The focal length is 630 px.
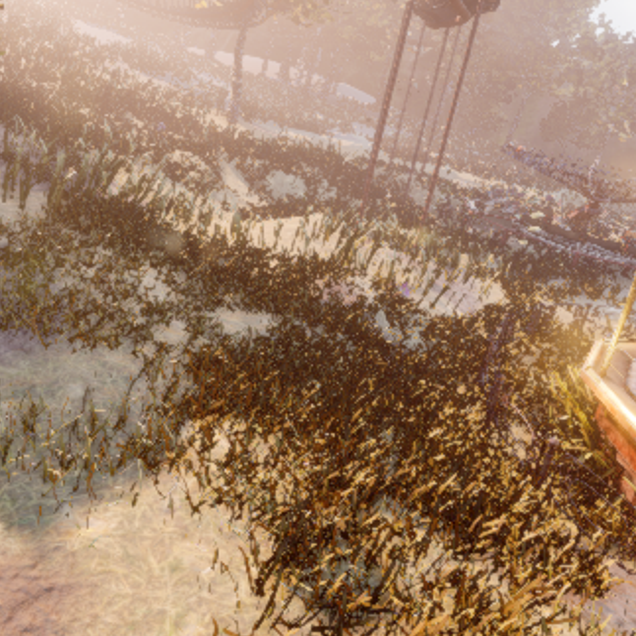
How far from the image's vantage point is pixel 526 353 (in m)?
16.1

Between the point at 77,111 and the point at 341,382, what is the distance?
20457 mm

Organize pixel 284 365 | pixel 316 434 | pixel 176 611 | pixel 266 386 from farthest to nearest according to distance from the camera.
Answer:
pixel 284 365
pixel 266 386
pixel 316 434
pixel 176 611

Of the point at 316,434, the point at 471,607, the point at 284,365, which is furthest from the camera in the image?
the point at 284,365

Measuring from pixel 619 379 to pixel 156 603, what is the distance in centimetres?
941

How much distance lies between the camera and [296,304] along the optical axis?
12.7 m

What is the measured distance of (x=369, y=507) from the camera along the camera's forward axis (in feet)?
20.8

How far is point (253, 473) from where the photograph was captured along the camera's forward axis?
6285 mm

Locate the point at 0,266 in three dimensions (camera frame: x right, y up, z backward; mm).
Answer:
(-5039, 867, -9965)

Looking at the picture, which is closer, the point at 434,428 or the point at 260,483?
the point at 260,483

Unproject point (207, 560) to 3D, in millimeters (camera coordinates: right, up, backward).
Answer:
(-914, -1957, -5520)

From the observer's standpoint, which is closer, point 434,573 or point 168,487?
point 434,573

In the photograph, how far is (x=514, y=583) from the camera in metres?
6.19

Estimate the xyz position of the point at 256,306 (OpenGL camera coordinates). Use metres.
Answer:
(-1.28, 0.33, -13.25)

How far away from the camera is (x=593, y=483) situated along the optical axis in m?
10.6

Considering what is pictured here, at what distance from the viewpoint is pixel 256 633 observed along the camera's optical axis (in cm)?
499

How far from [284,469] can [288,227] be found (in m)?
13.8

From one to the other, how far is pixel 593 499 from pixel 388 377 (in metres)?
3.90

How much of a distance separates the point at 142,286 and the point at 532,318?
32.6 ft

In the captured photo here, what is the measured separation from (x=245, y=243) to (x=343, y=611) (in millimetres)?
12278

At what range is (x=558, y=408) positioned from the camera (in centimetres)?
1324

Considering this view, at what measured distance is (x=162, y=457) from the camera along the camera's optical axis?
663cm

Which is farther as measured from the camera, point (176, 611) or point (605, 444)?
point (605, 444)
